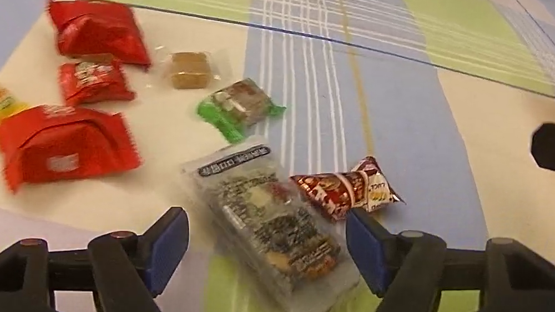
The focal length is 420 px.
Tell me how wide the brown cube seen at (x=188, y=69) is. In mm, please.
25 millimeters
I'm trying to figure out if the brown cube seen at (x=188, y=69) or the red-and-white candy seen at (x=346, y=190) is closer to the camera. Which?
the red-and-white candy
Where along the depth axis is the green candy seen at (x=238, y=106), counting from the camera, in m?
0.213 meters
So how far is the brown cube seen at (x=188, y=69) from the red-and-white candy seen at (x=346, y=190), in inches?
4.4 inches
